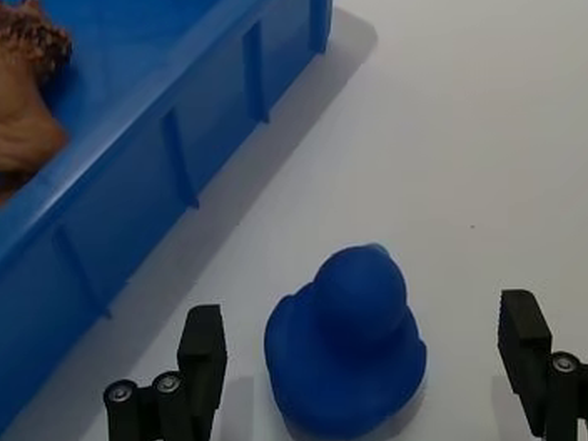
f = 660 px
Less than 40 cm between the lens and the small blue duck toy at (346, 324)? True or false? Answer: True
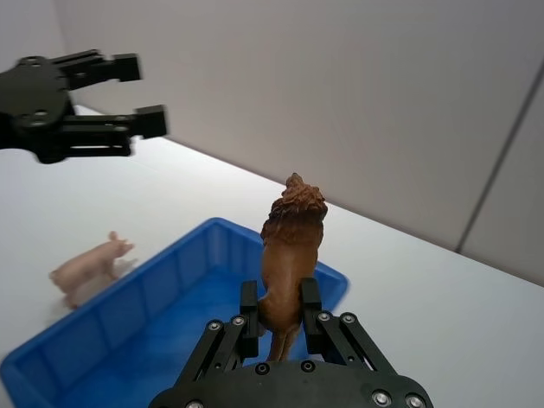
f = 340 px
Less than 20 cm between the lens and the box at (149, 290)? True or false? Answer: False
